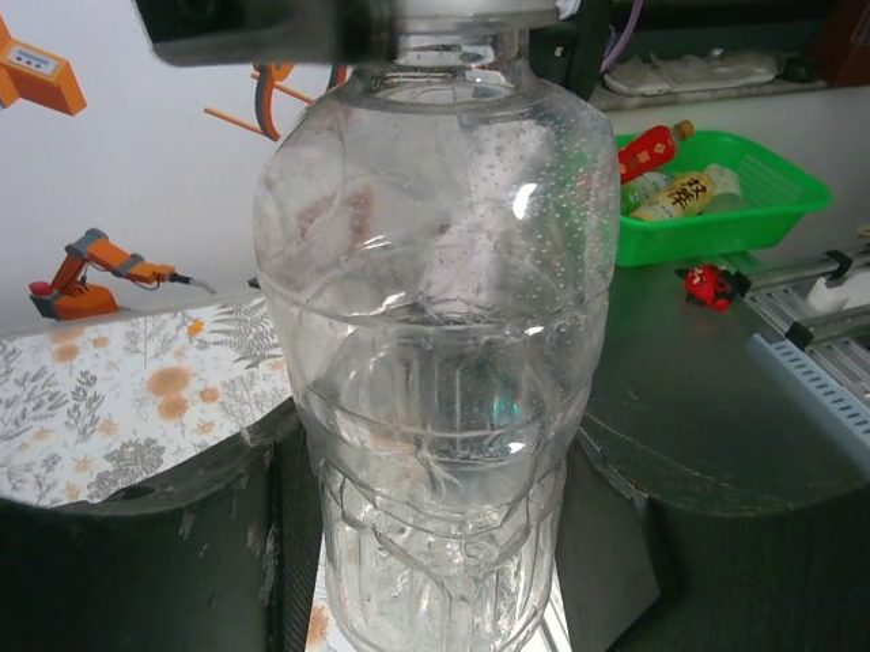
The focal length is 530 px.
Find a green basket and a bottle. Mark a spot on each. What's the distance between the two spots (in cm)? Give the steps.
Green basket: pixel (780, 193), depth: about 83.0 cm
Bottle: pixel (650, 150), depth: about 85.8 cm
Difference across the image: about 20.9 cm
Depth difference = 85.8 - 83.0 = 2.8 cm
Straight-line distance = sqrt(difference across the image^2 + depth difference^2) = sqrt(20.9^2 + 2.8^2) = 21.1 cm
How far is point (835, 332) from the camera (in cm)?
67.9
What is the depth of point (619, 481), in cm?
7.9
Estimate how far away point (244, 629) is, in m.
0.08
